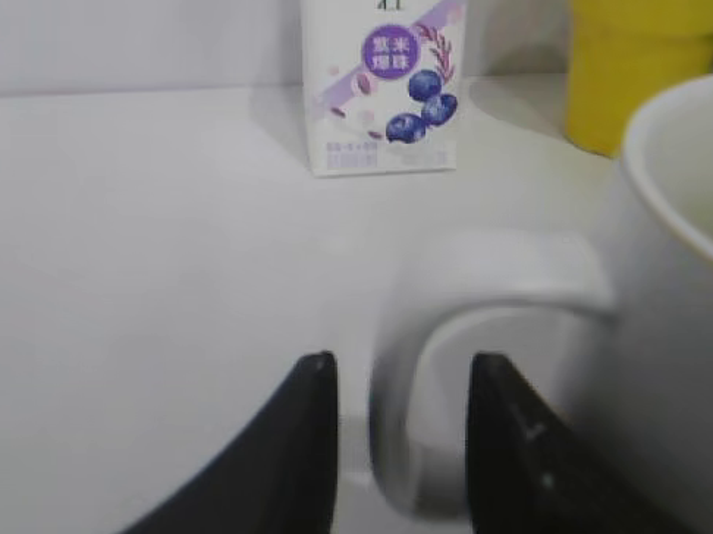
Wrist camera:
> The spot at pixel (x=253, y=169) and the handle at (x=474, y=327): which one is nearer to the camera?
The handle at (x=474, y=327).
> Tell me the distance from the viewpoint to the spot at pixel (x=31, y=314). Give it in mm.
200 millimeters.
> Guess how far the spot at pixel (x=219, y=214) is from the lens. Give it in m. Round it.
0.24 meters.
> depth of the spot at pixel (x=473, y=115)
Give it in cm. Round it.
31 centimeters.
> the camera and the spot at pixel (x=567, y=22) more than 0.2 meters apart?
Yes.
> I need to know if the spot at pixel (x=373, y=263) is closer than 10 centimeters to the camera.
No.
